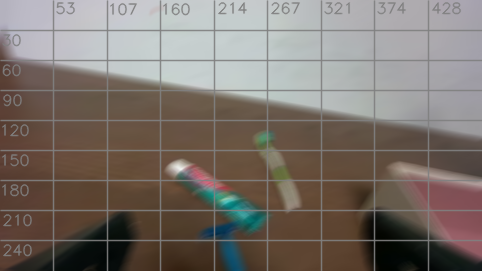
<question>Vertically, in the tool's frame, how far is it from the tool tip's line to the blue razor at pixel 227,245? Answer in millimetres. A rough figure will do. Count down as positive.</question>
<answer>+138</answer>
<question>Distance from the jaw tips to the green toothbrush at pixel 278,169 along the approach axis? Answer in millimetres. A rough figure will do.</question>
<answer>248</answer>
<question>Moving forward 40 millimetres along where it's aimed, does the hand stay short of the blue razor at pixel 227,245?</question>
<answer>Yes.</answer>
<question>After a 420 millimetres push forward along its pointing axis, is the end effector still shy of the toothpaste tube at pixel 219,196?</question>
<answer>No.</answer>
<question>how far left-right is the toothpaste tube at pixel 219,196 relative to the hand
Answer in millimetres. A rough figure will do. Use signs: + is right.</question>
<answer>-29</answer>
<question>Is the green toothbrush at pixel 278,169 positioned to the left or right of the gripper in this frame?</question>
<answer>right</answer>
